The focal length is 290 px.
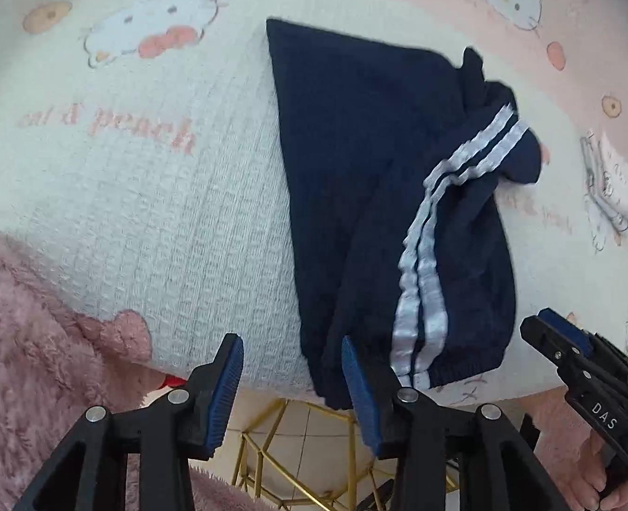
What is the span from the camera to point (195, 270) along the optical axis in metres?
0.145

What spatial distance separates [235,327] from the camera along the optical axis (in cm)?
14.5

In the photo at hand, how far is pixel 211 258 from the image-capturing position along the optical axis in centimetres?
14.8

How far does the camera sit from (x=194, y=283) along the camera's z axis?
0.144 meters

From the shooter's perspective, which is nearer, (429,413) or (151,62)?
(429,413)

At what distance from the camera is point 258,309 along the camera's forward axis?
0.150 metres

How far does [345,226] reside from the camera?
15.8cm

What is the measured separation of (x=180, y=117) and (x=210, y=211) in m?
0.071

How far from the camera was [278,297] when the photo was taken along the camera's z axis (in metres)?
0.152

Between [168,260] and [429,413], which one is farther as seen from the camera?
[168,260]

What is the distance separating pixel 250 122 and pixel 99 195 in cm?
10.5

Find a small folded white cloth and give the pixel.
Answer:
[619,181]

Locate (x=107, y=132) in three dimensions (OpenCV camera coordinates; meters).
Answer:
(-0.137, -0.086, 0.145)

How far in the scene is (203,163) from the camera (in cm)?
15.4

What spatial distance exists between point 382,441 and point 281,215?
12.4 centimetres

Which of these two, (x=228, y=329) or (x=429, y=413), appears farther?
(x=228, y=329)

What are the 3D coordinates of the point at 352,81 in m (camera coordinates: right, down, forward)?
(0.029, -0.123, 0.177)

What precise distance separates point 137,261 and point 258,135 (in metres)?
0.103
